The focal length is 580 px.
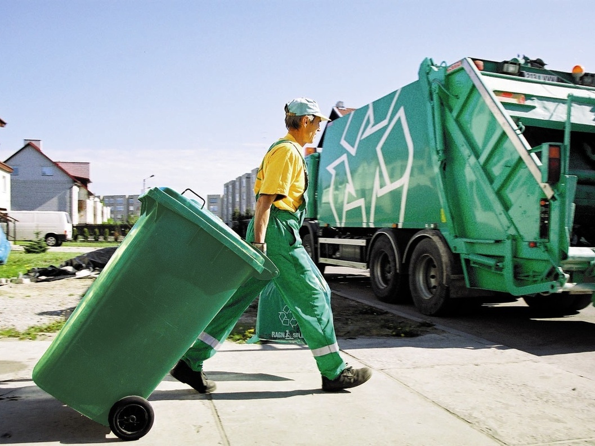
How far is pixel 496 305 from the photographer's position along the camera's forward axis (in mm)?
8253

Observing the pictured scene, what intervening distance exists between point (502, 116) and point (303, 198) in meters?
3.02

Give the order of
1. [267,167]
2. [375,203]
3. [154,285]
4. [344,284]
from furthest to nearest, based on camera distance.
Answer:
[344,284], [375,203], [267,167], [154,285]

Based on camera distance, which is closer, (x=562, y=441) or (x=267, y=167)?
(x=562, y=441)

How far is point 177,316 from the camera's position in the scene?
9.09ft

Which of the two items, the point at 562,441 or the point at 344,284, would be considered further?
the point at 344,284

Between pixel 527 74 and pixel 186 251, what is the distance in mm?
5517

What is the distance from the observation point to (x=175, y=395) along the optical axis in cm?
355

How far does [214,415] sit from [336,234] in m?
7.54

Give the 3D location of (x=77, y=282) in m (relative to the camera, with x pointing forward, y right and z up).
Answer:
(10.22, -3.83, -1.03)

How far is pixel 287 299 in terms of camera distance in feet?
11.7

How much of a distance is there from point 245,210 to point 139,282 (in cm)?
2844

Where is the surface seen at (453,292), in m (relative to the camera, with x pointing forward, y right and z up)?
(6.54, 1.75, -0.78)

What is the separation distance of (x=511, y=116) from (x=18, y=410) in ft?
17.1

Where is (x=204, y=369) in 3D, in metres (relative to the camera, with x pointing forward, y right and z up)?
(4.18, -0.67, -1.05)

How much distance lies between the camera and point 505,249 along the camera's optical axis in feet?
19.1

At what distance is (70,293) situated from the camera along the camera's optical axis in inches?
333

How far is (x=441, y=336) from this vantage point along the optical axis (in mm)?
5615

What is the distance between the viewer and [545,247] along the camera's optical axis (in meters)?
5.35

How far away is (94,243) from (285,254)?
33930 millimetres

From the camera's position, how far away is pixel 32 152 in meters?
49.0

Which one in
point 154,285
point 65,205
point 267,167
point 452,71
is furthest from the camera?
point 65,205
